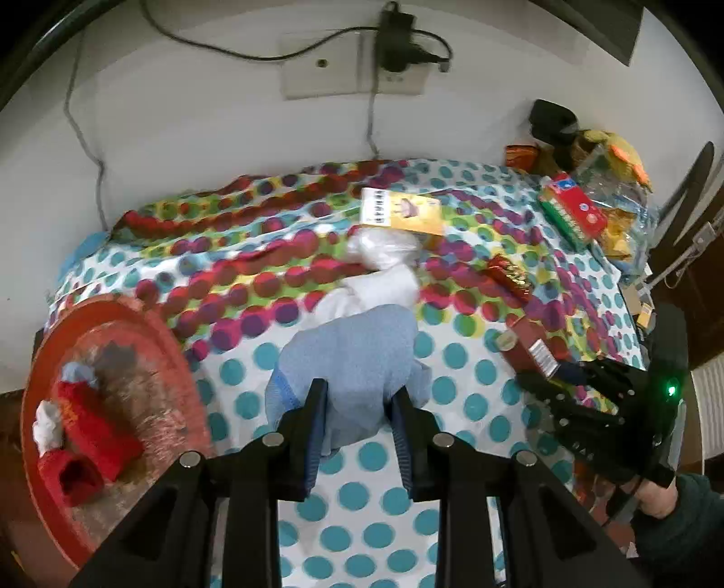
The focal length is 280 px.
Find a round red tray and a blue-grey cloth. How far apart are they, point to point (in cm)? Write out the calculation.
Round red tray: at (134, 354), depth ≈ 21.5 cm
Blue-grey cloth: at (363, 356), depth ≈ 12.0 cm
Offset in the image plane ≈ 23.2 cm
Depth offset = 21.5 − 12.0 = 9.5 cm
Total distance = √(offset in the image plane² + depth offset²) = √(23.2² + 9.5²) = 25.1 cm
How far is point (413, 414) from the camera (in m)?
0.09
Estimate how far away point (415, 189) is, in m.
0.34
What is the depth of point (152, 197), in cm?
28.0
